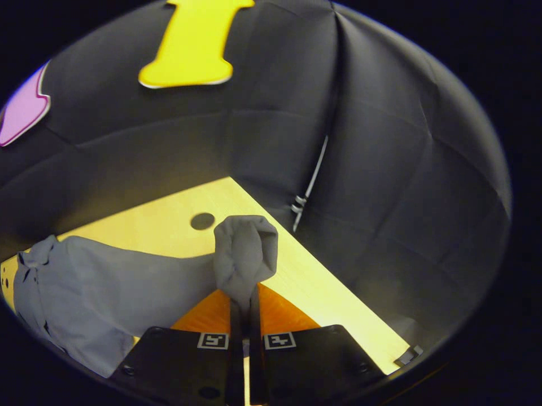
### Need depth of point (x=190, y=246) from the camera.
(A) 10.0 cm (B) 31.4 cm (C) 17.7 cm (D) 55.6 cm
(B) 31.4 cm

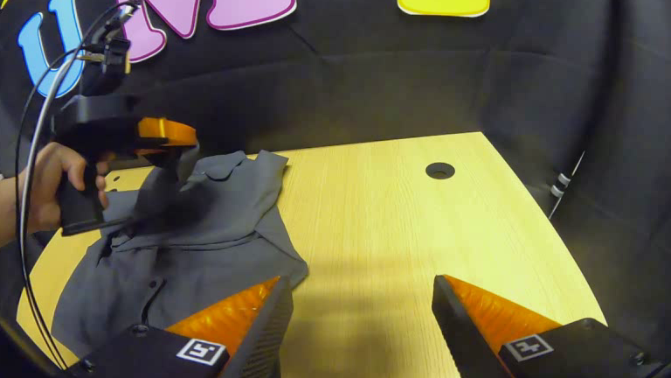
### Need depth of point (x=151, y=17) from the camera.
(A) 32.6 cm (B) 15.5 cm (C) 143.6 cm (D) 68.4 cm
(A) 32.6 cm

